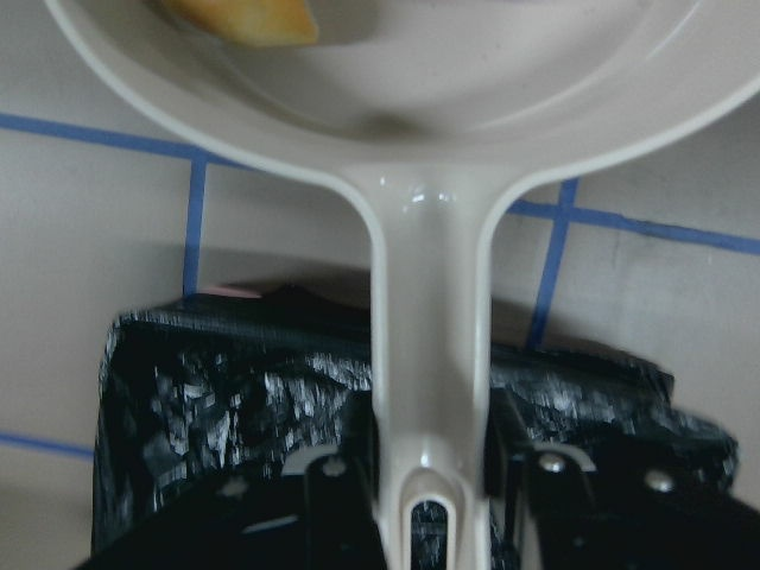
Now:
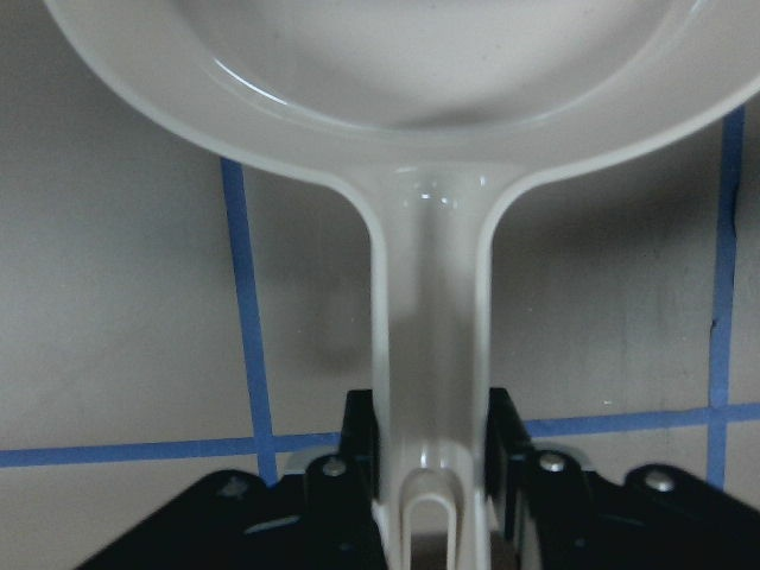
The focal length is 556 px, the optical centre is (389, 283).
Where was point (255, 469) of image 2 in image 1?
[188, 171]
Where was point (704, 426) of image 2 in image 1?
[550, 222]
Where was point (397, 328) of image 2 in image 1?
moved
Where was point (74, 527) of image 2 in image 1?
[33, 187]
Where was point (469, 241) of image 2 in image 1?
moved
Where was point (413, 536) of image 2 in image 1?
moved
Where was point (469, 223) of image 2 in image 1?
moved
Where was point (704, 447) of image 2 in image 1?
[547, 239]
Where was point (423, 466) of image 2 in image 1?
moved
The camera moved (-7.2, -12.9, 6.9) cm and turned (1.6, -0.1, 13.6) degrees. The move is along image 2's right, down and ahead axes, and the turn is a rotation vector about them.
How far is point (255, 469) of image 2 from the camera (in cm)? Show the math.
In image 1: (188, 171)
Lens distortion: small
Corrected for the turn = (188, 171) rotated by (-1.6, 0.1, -13.6) degrees = (171, 237)
Shift in y = 237 - 469 = -232 px
Pixels from centre = 237 - 283 = -46 px
Depth = (focal length * move down - pixels from centre * move ahead) / shift = (556 * (-12.9) - (-46) * 6.9) / (-232) = (-7172.4 - (-317.4)) / (-232) = -6855 / (-232) = 29.5 cm
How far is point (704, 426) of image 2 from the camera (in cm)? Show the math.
In image 1: (550, 222)
Lens distortion: small
Corrected for the turn = (550, 222) rotated by (-1.6, 0.1, -13.6) degrees = (533, 201)
Shift in y = 201 - 426 = -225 px
Pixels from centre = 201 - 283 = -82 px
Depth = (focal length * move down - pixels from centre * move ahead) / shift = (556 * (-12.9) - (-82) * 6.9) / (-225) = (-7172.4 - (-565.8)) / (-225) = -6606.6 / (-225) = 29.4 cm
